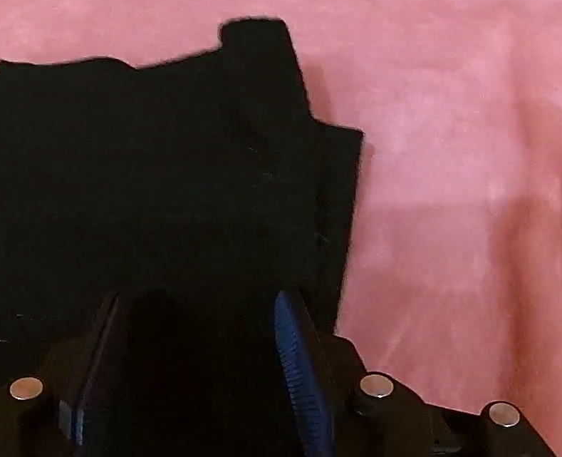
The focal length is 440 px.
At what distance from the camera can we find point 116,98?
168 millimetres

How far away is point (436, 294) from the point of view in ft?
0.49

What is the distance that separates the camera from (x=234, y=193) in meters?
0.15

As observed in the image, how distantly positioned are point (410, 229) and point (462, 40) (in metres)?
0.11

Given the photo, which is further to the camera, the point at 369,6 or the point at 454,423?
the point at 369,6

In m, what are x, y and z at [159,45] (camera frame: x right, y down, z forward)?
(-0.060, -0.094, 0.208)

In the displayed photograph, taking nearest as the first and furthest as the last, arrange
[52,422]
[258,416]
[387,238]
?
[52,422]
[258,416]
[387,238]

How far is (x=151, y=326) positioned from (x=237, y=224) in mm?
43

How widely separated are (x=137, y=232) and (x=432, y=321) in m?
0.11

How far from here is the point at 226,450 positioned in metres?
0.12

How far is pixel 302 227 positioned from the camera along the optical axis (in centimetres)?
14.5

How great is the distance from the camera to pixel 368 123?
0.18m

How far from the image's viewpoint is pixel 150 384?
125 mm

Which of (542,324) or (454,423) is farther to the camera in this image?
(542,324)

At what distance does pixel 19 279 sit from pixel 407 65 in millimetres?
189

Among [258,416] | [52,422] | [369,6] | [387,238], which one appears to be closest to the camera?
[52,422]

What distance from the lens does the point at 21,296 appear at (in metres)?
0.13

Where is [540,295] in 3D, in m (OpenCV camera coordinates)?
(0.100, 0.027, 0.146)

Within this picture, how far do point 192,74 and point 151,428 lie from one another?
13.5 centimetres

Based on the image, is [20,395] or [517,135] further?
[517,135]

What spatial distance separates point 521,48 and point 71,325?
245 mm

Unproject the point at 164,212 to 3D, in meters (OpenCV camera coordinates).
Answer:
(-0.039, -0.005, 0.145)

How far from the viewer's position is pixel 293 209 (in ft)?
0.48
